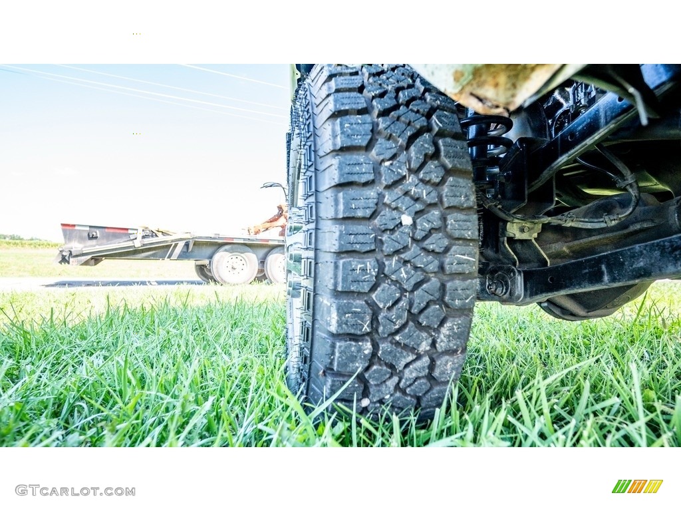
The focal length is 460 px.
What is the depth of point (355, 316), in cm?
88.5
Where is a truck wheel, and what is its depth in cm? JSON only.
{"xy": [378, 239], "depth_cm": 89.1}
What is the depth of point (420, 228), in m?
0.904
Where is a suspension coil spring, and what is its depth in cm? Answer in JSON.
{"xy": [487, 140], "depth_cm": 107.5}
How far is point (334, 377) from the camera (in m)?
0.914
